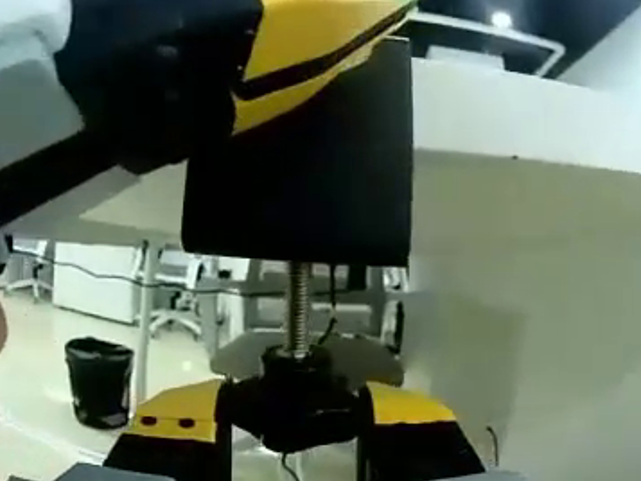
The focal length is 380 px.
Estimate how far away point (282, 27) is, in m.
0.04
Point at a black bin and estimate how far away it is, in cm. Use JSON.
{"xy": [96, 379], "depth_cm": 109.8}
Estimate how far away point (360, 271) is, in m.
0.64
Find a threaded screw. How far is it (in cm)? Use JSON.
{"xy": [298, 300], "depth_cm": 9.5}
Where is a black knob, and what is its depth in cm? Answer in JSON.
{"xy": [307, 402], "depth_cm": 8.9}
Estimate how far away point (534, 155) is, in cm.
8.1
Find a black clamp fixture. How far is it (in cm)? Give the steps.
Position in the image: (298, 174)
Opposite edges: (183, 240), (407, 248)
Size in the image = sqrt((407 - 183)^2 + (248 - 240)^2) = 224 px
Real size ≈ 4.8 cm
Distance = focal length * real size / size in the image = 380 * 4.8 / 224 = 8.1 cm
